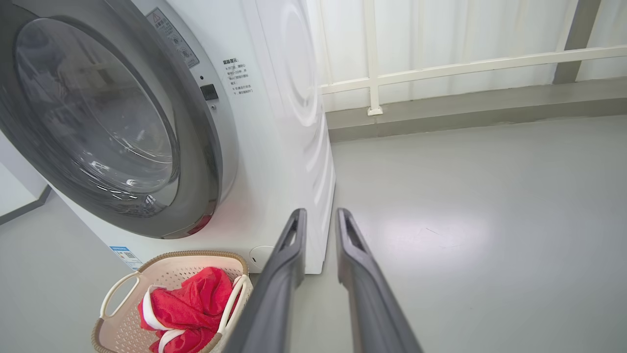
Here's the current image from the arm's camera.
sensor-to-spot at (273, 155) distance: 40 cm
the spot at (251, 109) depth value: 36 cm
closer one (the spot at (203, 172), the spot at (401, 293)): the spot at (203, 172)
